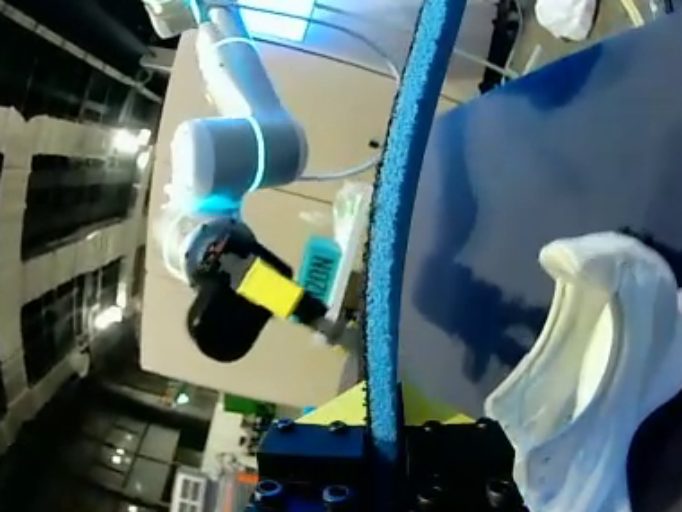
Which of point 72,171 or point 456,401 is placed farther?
point 72,171

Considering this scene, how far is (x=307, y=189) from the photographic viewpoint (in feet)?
7.105

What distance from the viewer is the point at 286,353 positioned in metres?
2.580

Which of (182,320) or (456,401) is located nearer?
(456,401)

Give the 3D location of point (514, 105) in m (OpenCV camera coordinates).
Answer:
(0.238, -0.211, 0.461)

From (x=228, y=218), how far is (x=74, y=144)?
18.777 feet

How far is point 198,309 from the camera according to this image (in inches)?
12.72

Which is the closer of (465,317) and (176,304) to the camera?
(465,317)

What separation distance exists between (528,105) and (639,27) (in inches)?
7.91

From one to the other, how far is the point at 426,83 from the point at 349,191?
177.8cm

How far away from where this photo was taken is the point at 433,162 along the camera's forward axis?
74.1 cm

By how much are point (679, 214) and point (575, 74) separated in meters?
0.226

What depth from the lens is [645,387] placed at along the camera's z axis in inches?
6.02

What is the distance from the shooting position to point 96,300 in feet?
20.116

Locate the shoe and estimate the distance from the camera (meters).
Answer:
(605, 374), 0.153 meters

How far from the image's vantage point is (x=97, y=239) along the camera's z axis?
5.658 metres

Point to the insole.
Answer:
[393,157]

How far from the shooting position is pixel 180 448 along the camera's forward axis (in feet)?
19.719

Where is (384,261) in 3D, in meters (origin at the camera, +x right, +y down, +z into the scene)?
(0.009, 0.001, 0.078)
